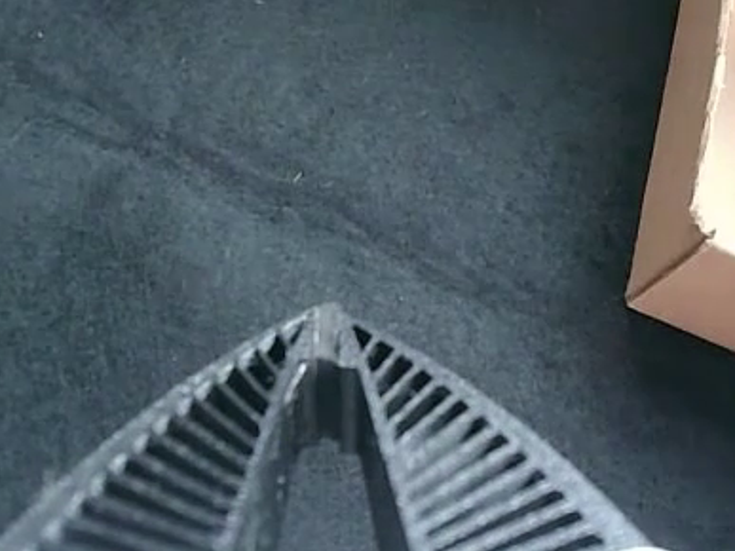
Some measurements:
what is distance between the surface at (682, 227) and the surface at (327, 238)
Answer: 0.08 m
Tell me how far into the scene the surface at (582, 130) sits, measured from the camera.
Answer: 0.24 m
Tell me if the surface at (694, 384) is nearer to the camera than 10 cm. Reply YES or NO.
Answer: NO
